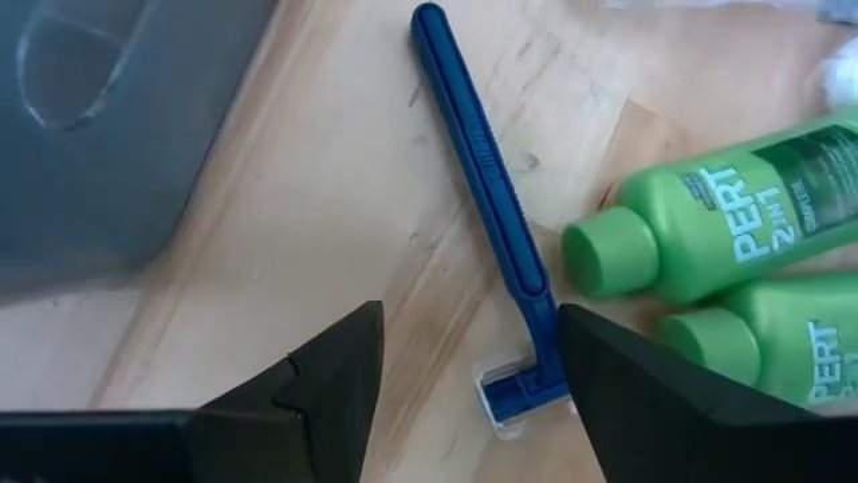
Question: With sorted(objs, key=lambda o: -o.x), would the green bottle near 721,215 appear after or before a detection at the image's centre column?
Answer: before

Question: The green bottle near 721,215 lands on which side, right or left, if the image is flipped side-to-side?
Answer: left

